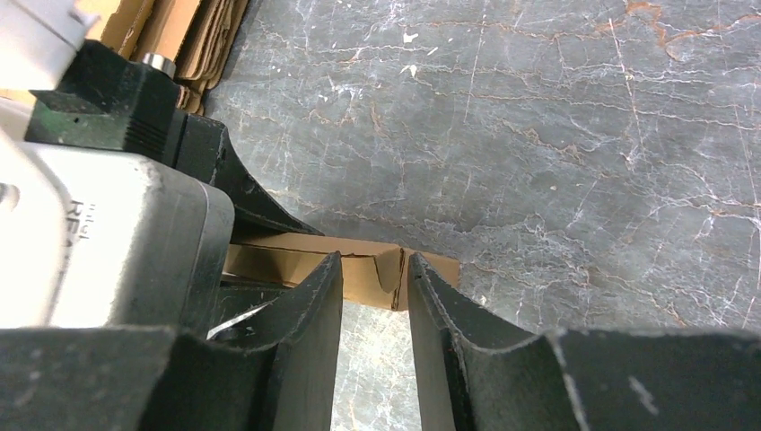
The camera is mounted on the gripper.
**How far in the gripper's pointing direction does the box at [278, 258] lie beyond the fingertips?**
21 mm.

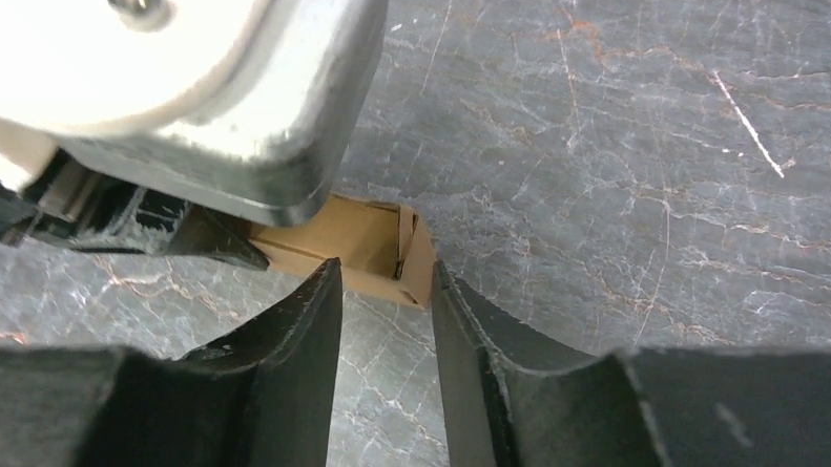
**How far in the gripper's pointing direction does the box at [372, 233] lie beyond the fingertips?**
16 mm.

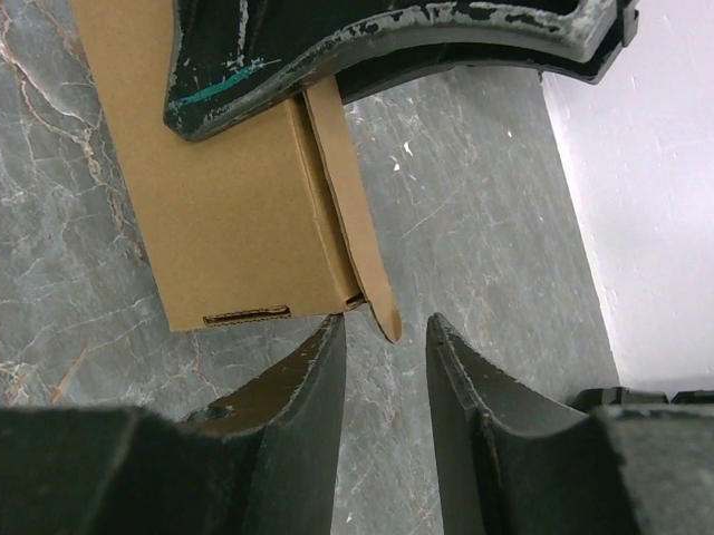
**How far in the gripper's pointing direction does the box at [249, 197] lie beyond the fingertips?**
26 mm.

